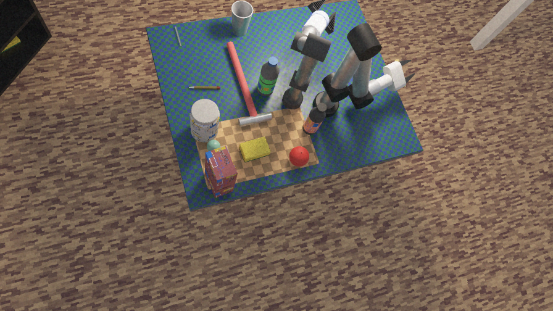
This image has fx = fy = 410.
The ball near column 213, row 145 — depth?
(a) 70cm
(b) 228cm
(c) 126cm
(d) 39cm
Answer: (c) 126cm
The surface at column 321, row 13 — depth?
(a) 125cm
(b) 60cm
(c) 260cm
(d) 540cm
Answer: (a) 125cm
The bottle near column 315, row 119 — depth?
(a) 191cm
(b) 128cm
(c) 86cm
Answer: (b) 128cm
